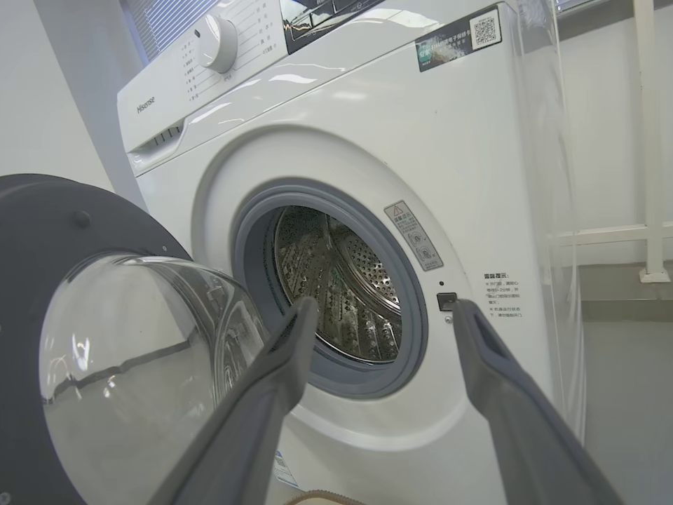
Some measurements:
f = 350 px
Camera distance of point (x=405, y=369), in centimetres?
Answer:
43.4
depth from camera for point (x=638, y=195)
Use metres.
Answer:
0.792
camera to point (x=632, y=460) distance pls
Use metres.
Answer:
0.533
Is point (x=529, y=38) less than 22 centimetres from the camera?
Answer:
No
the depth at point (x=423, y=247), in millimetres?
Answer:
344
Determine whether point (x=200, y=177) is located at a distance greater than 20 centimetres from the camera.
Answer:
Yes
